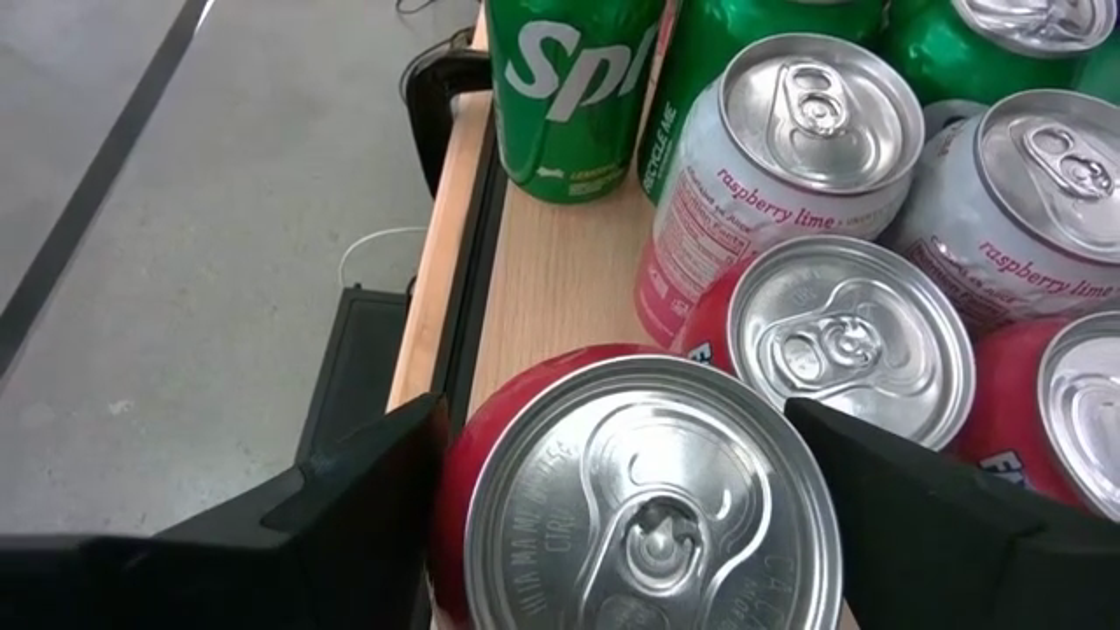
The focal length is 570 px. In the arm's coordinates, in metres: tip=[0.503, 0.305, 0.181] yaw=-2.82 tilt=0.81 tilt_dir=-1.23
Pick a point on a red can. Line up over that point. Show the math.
Red can: pixel (639, 499)
Spot straight below the gripper: (617, 418)
Error right in the picture ≈ 0.001 m
Error up in the picture ≈ -0.018 m
Picture right, in the arm's axes = (cos(yaw), sin(yaw)) = (cos(-2.82), sin(-2.82)) = (-0.949, -0.316)
Picture up, in the arm's axes = (-sin(yaw), cos(yaw)) = (0.316, -0.949)
Move = error right × picture right + error up × picture up = 0.001 × (-0.949, -0.316) + (-0.018) × (0.316, -0.949) = (-0.007, 0.017) m
New position = tip + move = (0.503, 0.305) + (-0.007, 0.017) = (0.496, 0.322) m
Distance to move = √((-0.007)² + 0.017²) = 0.018 m
Lined up before the move (within 0.02 m)? 0.018 < 0.02, so yes
